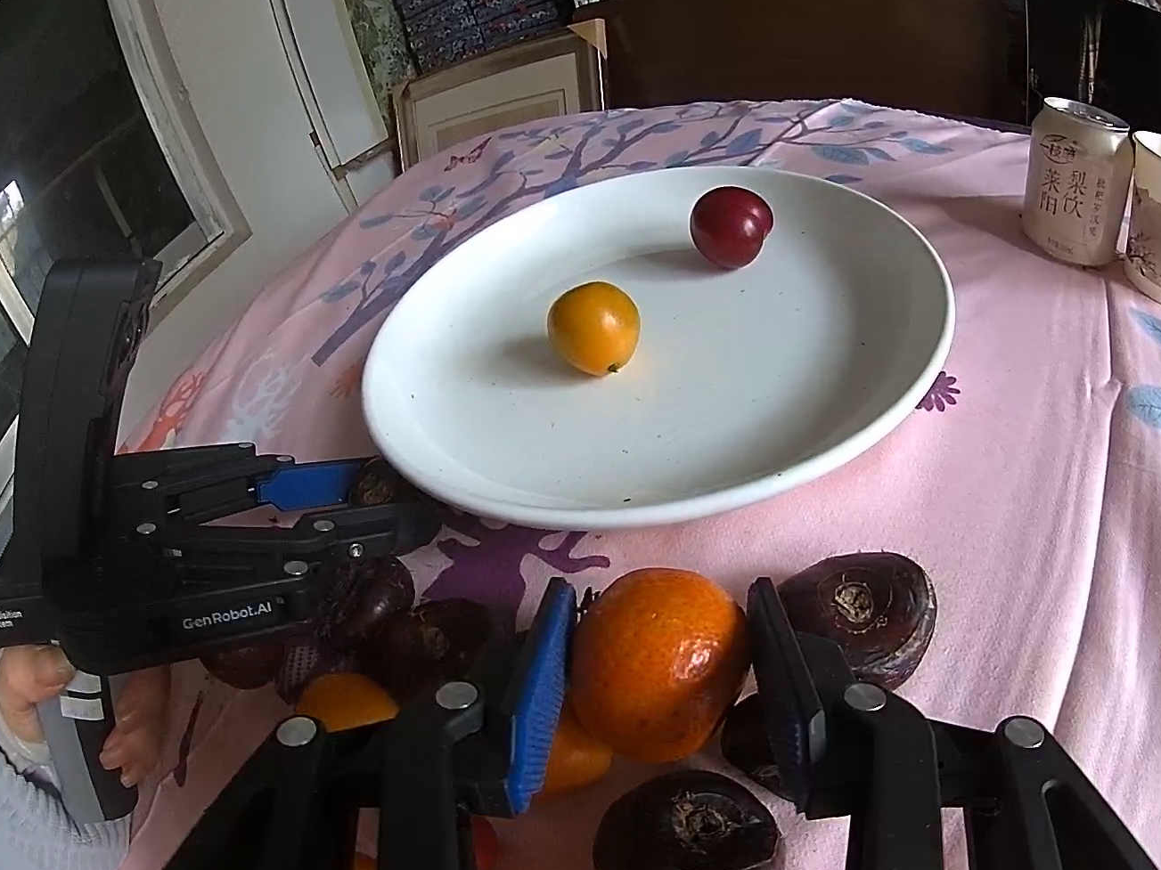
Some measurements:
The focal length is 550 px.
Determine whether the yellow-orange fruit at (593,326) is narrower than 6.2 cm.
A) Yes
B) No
A
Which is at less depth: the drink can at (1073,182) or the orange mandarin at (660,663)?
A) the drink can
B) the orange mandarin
B
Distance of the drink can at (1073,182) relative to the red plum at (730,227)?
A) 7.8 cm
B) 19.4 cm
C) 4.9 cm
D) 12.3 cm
B
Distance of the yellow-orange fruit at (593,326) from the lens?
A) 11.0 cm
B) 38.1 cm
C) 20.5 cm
C
